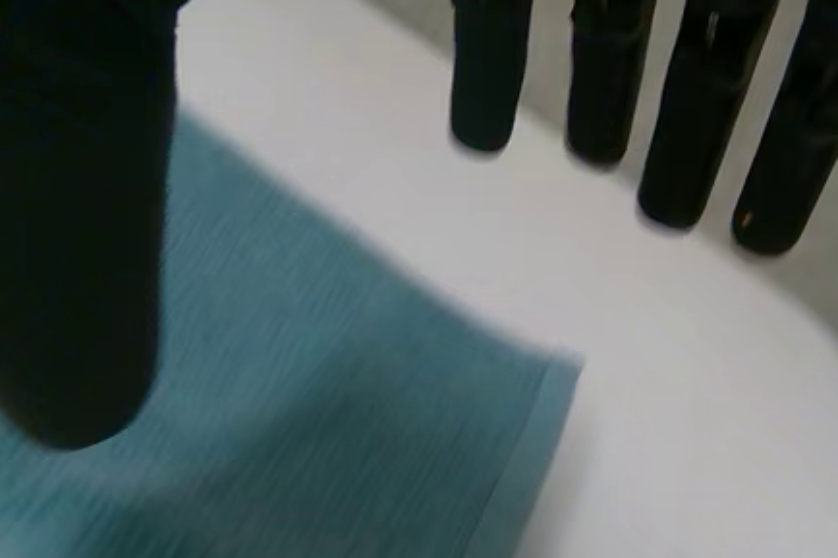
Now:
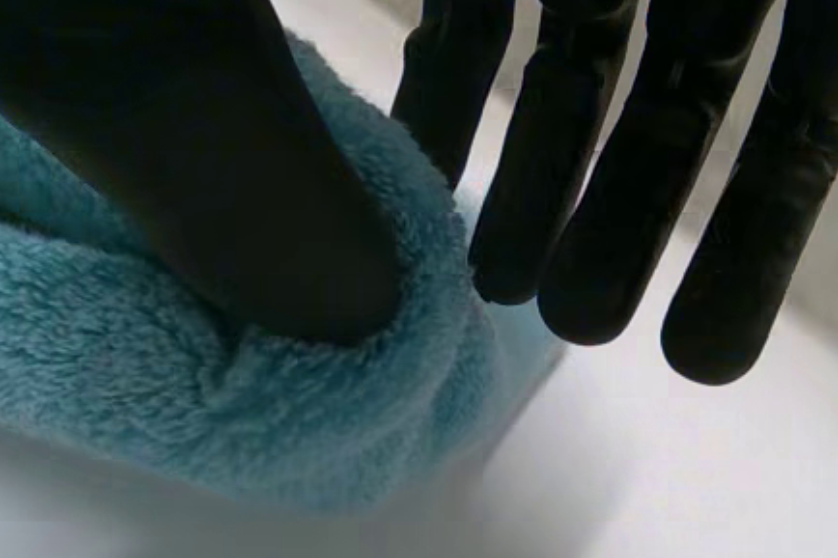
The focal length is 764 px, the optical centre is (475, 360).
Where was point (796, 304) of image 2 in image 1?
[535, 108]
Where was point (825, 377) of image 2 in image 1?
[533, 169]
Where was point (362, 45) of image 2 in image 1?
out of view
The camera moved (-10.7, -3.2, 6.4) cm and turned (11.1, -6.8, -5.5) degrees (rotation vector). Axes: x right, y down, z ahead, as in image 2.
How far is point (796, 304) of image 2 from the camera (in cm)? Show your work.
Match in image 1: (535, 108)
Lens distortion: small
With the camera's turn undone = (535, 108) rotated by (-11.1, 6.8, 5.5) degrees = (640, 272)
Shift in x = 640 - 796 = -156 px
Pixels from centre = 640 - 475 = 165 px
Depth = (focal length * move right - pixels from centre * move ahead) / shift = (764 * (-10.7) - 165 * 6.4) / (-156) = (-8174.8 - 1056) / (-156) = -9230.8 / (-156) = 59.2 cm
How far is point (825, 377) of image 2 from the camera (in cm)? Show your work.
Match in image 1: (533, 169)
Lens distortion: small
With the camera's turn undone = (533, 169) rotated by (-11.1, 6.8, 5.5) degrees = (634, 329)
Shift in x = 634 - 825 = -191 px
Pixels from centre = 634 - 475 = 159 px
Depth = (focal length * move right - pixels from centre * move ahead) / shift = (764 * (-10.7) - 159 * 6.4) / (-191) = (-8174.8 - 1017.6) / (-191) = -9192.4 / (-191) = 48.1 cm
